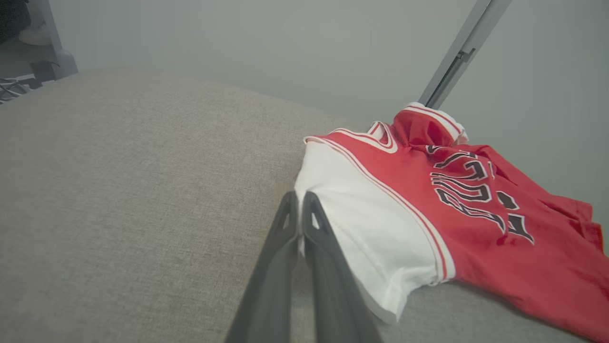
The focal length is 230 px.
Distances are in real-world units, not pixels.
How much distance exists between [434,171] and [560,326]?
0.173m

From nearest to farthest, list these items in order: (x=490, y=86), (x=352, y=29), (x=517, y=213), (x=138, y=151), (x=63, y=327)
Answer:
(x=63, y=327)
(x=138, y=151)
(x=517, y=213)
(x=352, y=29)
(x=490, y=86)

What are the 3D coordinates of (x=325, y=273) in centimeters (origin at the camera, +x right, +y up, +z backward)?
(0.6, -2.6, -6.7)

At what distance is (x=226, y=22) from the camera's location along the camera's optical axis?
0.529 m

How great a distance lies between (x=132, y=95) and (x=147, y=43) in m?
0.411

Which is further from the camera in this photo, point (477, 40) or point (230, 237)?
point (477, 40)

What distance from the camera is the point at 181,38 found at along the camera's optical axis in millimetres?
552

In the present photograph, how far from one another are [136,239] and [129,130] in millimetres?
131

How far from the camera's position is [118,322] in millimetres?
119

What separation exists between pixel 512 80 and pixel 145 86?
822 mm

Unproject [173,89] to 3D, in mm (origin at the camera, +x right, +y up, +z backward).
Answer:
(-175, 124, -309)

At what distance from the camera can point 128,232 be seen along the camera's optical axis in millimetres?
152

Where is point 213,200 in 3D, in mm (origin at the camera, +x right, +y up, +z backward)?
(-71, -14, -185)

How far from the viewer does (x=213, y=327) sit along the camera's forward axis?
0.128 metres

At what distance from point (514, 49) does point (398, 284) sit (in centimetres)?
71.8

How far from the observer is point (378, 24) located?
1.717 ft

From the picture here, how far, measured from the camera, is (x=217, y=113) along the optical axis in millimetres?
284

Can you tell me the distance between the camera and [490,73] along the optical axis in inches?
23.00

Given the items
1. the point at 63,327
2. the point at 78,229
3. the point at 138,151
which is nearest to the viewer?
the point at 63,327

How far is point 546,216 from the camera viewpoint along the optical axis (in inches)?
10.44

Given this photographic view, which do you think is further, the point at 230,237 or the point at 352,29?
the point at 352,29

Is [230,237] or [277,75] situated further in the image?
[277,75]

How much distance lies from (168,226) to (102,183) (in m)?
0.068
